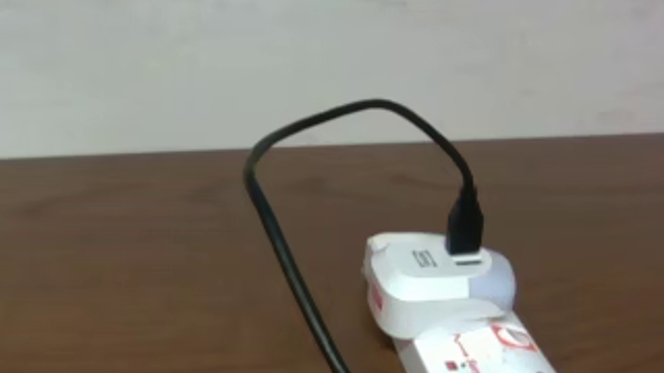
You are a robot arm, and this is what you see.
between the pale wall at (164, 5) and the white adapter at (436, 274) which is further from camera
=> The pale wall.
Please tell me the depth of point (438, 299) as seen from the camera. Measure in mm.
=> Approximately 349 mm.
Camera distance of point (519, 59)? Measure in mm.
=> Approximately 639 mm.
